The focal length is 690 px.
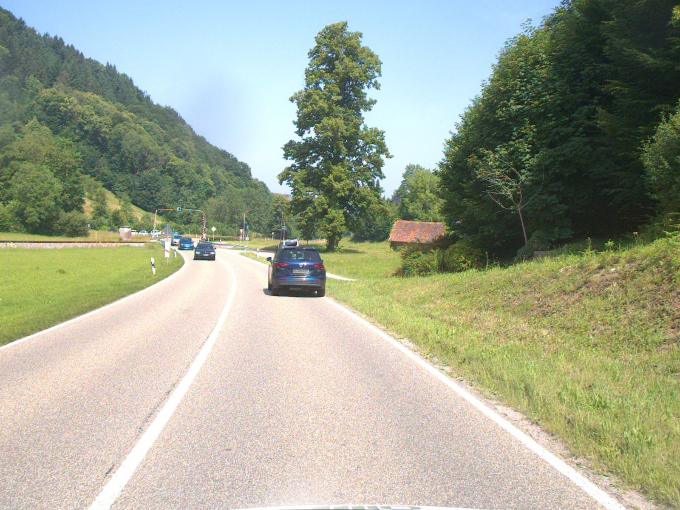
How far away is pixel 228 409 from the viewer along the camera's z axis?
6763 millimetres

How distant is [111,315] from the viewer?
50.6 ft

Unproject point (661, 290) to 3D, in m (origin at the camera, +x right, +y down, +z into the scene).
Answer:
(4.72, 0.50, 10.16)

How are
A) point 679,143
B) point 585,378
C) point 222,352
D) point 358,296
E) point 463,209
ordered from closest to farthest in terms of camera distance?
point 585,378, point 222,352, point 679,143, point 358,296, point 463,209

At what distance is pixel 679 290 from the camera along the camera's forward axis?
9.94m

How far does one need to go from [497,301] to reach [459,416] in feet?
25.2

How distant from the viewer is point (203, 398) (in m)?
7.05

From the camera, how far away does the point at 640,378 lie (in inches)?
293

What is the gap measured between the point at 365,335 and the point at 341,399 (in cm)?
568

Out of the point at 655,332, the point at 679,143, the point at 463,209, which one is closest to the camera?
the point at 655,332

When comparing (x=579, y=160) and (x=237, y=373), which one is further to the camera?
(x=579, y=160)

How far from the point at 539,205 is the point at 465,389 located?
19.7 m

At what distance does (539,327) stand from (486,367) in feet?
7.73

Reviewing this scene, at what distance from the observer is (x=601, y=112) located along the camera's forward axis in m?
25.3

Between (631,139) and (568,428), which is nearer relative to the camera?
(568,428)

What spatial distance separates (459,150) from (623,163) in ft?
24.3

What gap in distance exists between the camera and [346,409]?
21.9 feet

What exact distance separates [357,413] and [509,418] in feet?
4.70

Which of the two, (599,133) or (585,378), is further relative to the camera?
(599,133)

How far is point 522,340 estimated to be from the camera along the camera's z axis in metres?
10.4

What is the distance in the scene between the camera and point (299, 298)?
2244 cm

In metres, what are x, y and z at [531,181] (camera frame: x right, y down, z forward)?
(7.17, -2.63, 25.79)

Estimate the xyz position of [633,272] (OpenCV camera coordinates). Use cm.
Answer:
(495, 28, 1164)
